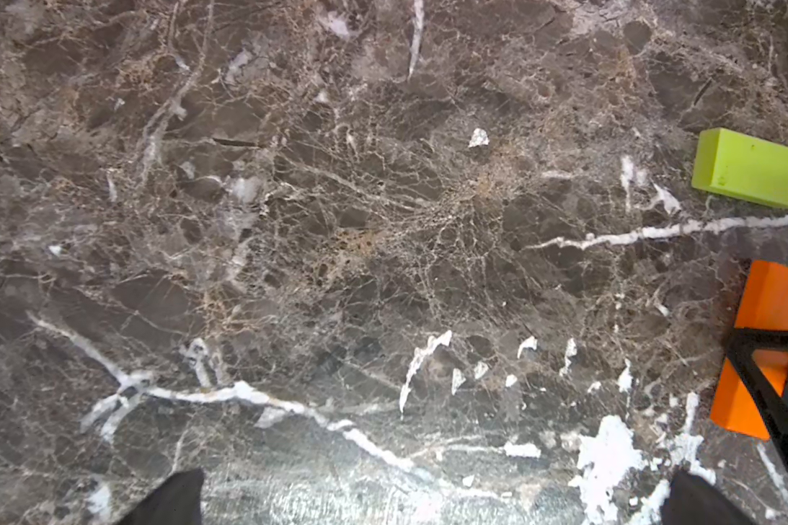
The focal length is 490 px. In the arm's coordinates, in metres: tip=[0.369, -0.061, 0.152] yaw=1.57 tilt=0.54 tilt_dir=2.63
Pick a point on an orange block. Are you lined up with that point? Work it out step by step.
Orange block: at (774, 301)
Going straight down, the gripper lands at: (353, 341)
Offset right in the image ≈ 0.226 m
Offset up in the image ≈ 0.010 m
Image right, in the arm's axes = (cos(yaw), sin(yaw)) = (cos(1.57), sin(1.57)) = (0.001, 1.000)
Image up, in the arm's axes = (-sin(yaw), cos(yaw)) = (-1.000, 0.001)
Move = offset right * image right + offset up * image up = 0.226 * (0.001, 1.000) + 0.010 * (-1.000, 0.001) = (-0.010, 0.226) m
Target = tip + move = (0.369, -0.061) + (-0.010, 0.226) = (0.359, 0.165) m
Distance to move = sqrt((-0.010)^2 + 0.226^2) = 0.226 m
Lined up (within 0.02 m)? 0.226 >= 0.02, so no
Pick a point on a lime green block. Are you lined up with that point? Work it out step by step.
Lime green block: at (750, 169)
Going straight down, the gripper lands at: (353, 341)
Offset right in the image ≈ 0.209 m
Offset up in the image ≈ 0.077 m
Image right, in the arm's axes = (cos(yaw), sin(yaw)) = (cos(1.57), sin(1.57)) = (0.001, 1.000)
Image up, in the arm's axes = (-sin(yaw), cos(yaw)) = (-1.000, 0.001)
Move = offset right * image right + offset up * image up = 0.209 * (0.001, 1.000) + 0.077 * (-1.000, 0.001) = (-0.077, 0.209) m
Target = tip + move = (0.369, -0.061) + (-0.077, 0.209) = (0.292, 0.148) m
Distance to move = sqrt((-0.077)^2 + 0.209^2) = 0.223 m
Lined up (within 0.02 m)? 0.223 >= 0.02, so no
